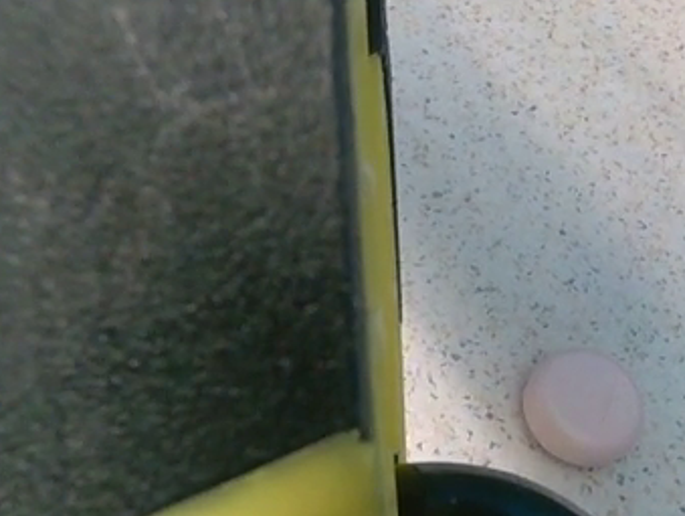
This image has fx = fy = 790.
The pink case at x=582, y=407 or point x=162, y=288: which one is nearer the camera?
Point x=162, y=288
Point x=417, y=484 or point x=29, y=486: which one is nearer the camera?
Point x=29, y=486
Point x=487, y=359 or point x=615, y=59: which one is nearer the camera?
Point x=487, y=359
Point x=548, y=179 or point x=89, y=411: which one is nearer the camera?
Point x=89, y=411
